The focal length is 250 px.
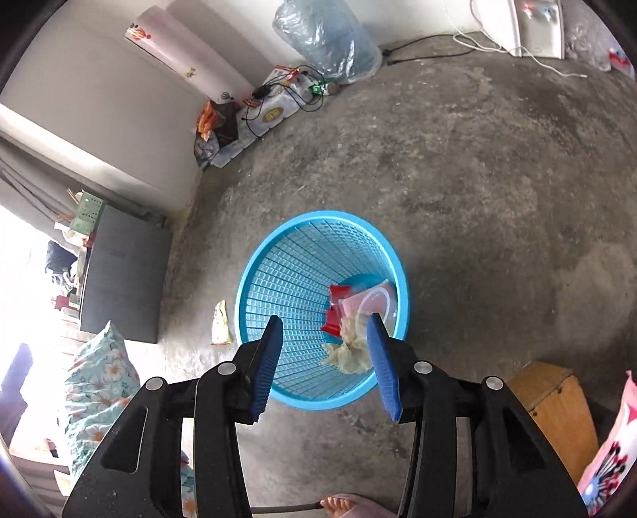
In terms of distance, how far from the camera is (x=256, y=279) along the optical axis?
1.179 feet

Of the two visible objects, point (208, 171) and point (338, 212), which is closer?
point (338, 212)

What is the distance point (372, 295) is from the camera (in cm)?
42.1

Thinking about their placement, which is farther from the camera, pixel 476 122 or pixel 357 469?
pixel 476 122

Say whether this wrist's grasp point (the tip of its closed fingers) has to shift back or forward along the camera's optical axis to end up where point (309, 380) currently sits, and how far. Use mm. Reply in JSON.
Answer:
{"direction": "forward", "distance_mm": 187}

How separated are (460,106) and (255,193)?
0.68m

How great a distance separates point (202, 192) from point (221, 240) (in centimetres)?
37.8

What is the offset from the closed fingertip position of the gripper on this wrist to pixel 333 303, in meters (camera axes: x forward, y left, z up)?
(0.339, -0.014, -0.042)

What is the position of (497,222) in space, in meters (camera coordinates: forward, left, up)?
(0.388, -0.333, 0.078)

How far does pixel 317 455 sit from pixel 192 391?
1.756 feet

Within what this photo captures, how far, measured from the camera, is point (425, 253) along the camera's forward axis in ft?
1.47

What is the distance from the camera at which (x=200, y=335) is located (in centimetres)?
72.2

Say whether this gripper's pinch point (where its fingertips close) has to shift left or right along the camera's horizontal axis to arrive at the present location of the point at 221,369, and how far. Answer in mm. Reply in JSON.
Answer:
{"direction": "left", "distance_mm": 36}

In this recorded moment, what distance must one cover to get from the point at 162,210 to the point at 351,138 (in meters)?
0.97

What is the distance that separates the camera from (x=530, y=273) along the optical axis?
33.3 centimetres

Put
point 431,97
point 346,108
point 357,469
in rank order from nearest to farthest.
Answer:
point 357,469 < point 431,97 < point 346,108

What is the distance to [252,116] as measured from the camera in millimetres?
787

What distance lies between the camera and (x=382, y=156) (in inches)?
22.05

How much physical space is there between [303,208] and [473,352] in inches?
20.44

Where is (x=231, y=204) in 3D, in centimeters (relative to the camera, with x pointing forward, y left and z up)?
(82.4, 34.3, 20.9)

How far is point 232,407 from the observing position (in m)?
0.06

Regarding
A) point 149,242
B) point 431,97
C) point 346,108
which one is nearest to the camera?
point 431,97

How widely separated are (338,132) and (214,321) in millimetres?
693

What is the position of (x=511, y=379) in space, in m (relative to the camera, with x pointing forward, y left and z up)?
(0.293, -0.319, -0.202)

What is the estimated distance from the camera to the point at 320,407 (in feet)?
0.78

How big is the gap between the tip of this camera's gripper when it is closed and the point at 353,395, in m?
0.14
